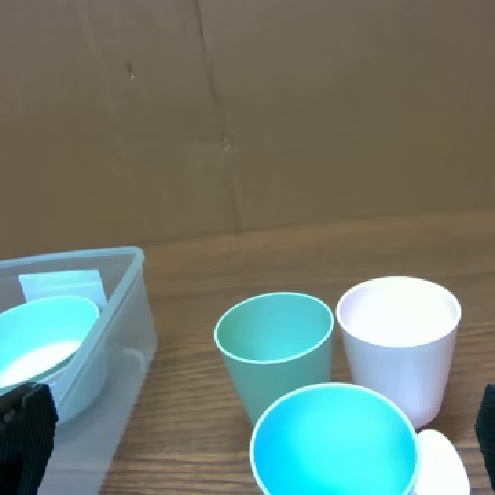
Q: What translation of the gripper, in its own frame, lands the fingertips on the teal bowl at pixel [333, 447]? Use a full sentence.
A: The move that takes the tool tip to the teal bowl at pixel [333, 447], in its own frame, is 3.9 cm to the right, 12.9 cm down and 10.3 cm forward.
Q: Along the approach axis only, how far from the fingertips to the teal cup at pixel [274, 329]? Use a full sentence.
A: Projected onto the approach axis, the distance from the fingertips to the teal cup at pixel [274, 329] comes to 20.4 cm.
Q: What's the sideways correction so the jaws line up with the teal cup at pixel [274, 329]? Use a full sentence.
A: The side offset from the fingertips to the teal cup at pixel [274, 329] works out to 0.9 cm to the right.
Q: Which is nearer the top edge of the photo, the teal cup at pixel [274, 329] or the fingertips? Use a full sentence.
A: The teal cup at pixel [274, 329] is nearer the top of the photo than the fingertips.
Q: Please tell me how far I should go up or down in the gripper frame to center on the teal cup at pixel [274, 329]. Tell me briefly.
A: Go 12.3 cm down.
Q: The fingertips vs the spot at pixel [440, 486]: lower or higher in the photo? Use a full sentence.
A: The fingertips are higher in the photo.
